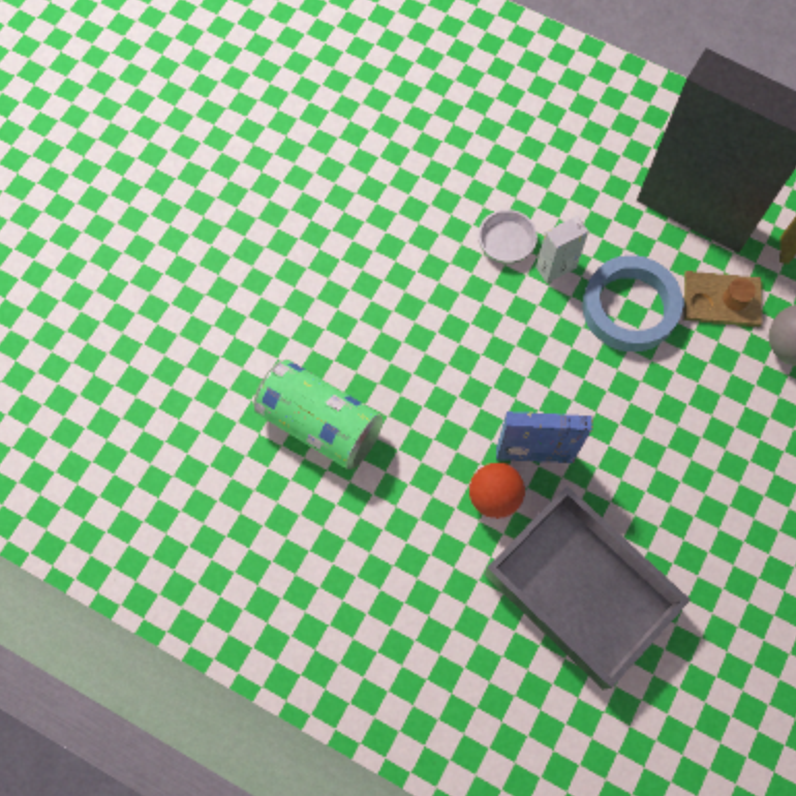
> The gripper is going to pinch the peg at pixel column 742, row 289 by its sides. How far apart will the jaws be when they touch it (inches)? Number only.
1.1
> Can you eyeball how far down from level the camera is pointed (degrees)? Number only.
70
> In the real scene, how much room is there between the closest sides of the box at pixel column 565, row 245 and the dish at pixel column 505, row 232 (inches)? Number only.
0.5
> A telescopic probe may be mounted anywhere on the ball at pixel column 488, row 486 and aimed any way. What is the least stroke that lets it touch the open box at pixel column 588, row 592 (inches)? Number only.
0.8
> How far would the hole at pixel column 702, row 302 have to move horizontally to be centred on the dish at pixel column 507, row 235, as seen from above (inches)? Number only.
9.0
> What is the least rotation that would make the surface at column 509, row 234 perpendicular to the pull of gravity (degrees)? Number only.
1
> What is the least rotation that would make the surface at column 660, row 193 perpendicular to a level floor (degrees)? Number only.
0
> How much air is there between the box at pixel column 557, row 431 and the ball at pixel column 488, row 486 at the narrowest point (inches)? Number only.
0.5
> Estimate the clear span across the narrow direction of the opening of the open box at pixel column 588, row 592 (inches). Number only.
4.1
